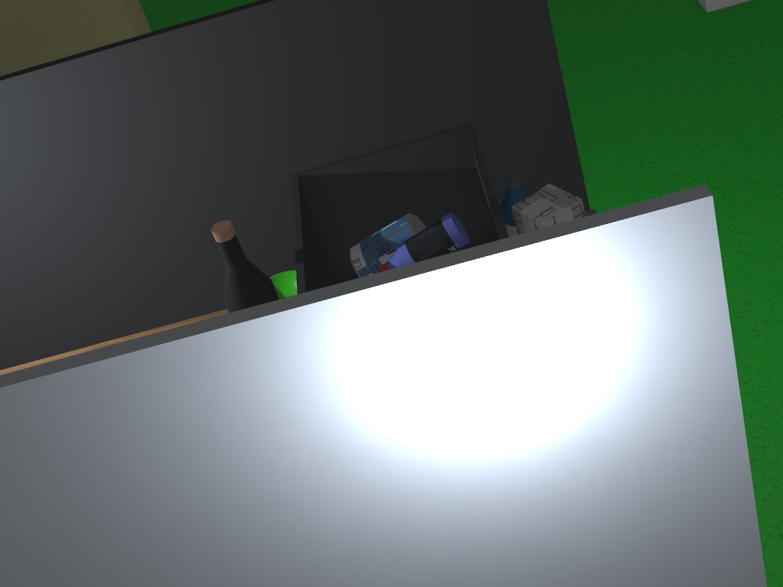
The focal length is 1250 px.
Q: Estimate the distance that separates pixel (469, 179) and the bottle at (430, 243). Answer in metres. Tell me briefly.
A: Around 0.30 metres, point to point.
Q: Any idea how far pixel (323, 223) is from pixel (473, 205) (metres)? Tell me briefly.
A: Estimated: 0.25 metres.
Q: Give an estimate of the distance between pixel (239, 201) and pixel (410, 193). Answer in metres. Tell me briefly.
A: Around 0.37 metres, point to point.
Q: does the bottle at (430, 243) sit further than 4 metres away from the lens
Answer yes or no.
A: no
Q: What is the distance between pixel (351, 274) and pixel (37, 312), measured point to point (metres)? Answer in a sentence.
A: They're about 0.65 metres apart.
